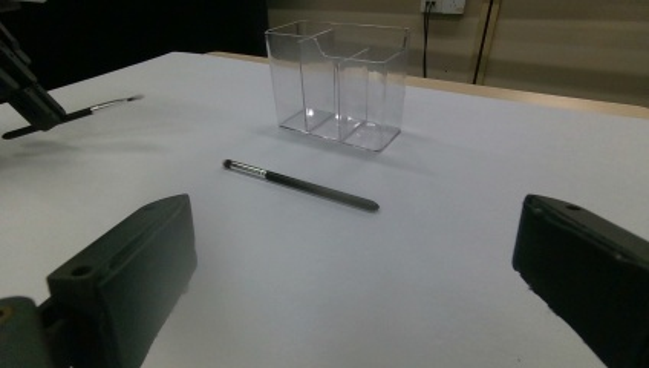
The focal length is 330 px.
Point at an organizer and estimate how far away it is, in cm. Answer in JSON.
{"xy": [339, 62], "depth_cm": 28.6}
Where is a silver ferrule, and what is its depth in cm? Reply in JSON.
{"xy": [238, 166], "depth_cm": 30.4}
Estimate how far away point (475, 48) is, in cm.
137.8
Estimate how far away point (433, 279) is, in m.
0.198
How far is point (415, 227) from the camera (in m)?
0.234
